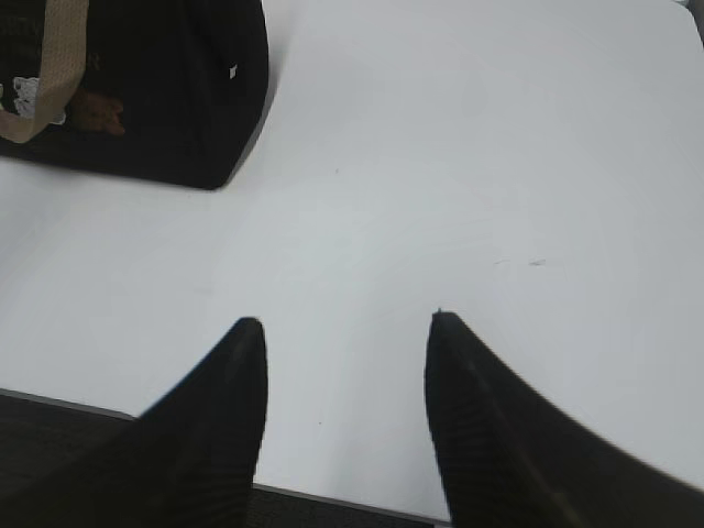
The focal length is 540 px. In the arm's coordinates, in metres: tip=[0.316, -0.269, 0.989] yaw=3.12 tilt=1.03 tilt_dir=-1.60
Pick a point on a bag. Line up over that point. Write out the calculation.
Bag: pixel (165, 87)
Where the gripper would land: (339, 513)
Error right in the image ≈ -0.115 m
Error up in the image ≈ 0.242 m
Image right, in the arm's axes = (cos(yaw), sin(yaw)) = (cos(3.12), sin(3.12)) = (-1.000, 0.022)
Image up, in the arm's axes = (-sin(yaw), cos(yaw)) = (-0.022, -1.000)
Move = error right × image right + error up × image up = -0.115 × (-1.000, 0.022) + 0.242 × (-0.022, -1.000) = (0.110, -0.245) m
New position = tip + move = (0.316, -0.269) + (0.110, -0.245) = (0.426, -0.514) m
Length of the move = √(0.110² + (-0.245)²) = 0.269 m
Already lined up (within 0.02 m)? 0.269 ≥ 0.02, so no
